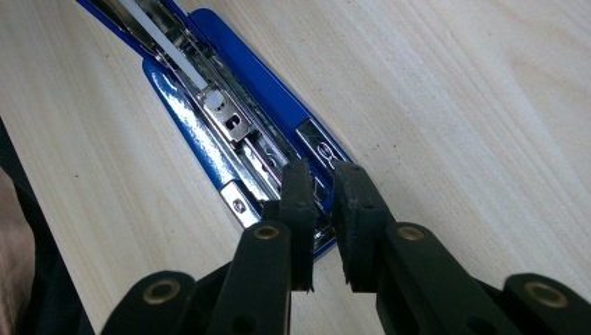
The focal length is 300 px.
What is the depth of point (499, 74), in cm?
13.7
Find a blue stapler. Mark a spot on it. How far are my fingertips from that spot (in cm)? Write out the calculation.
Where the fingertips would meet: at (319, 185), depth ≈ 11.2 cm
Blue stapler: at (248, 129), depth ≈ 13.4 cm
Ahead = object depth − fingertip depth = 13.4 − 11.2 = 2.2 cm
Right of the fingertips ≈ -2.9 cm
Down from the fingertips ≈ -2.3 cm
Total distance = √(ahead² + right² + down²) = √(2.2² + (-2.9)² + (-2.3)²) = 4.3 cm
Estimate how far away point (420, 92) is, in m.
0.141
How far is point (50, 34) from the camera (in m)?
0.181
